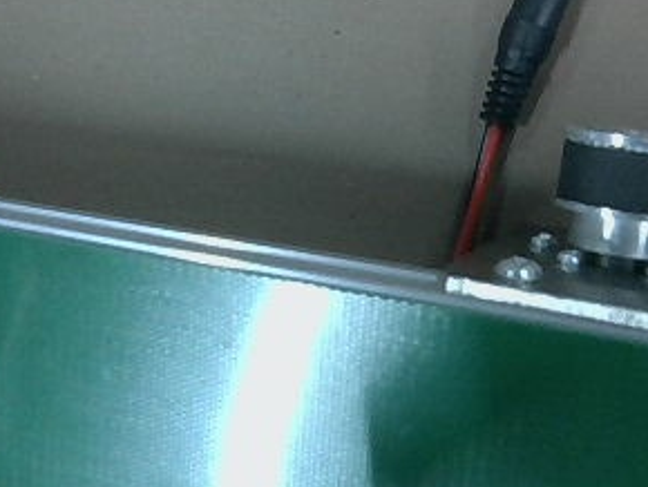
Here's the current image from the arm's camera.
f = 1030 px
**In this image, which is closer: point (231, 108) or point (418, 407)?
a) point (418, 407) b) point (231, 108)**
a

**how far away is point (302, 331) from the camera in this shot
a) 29 cm b) 17 cm**
b

**How much is the distance from point (231, 108) to point (410, 293)?
a) 10 cm b) 26 cm c) 16 cm d) 6 cm**
a

**Is point (410, 293) less than 10 cm away from where the picture was taken?
a) No b) Yes**
a

**Distance, point (302, 331) to point (45, 300)?
a) 5 cm b) 11 cm c) 7 cm**
a

**Which one is closer to the lens, point (251, 304) or point (532, 14), in this image?
a) point (251, 304) b) point (532, 14)**
a

**What is the Euclidean distance between point (418, 407) and point (251, 304)?
a) 2 cm b) 3 cm**
b

**Range to point (45, 300)?
a) 19 cm b) 10 cm**
a

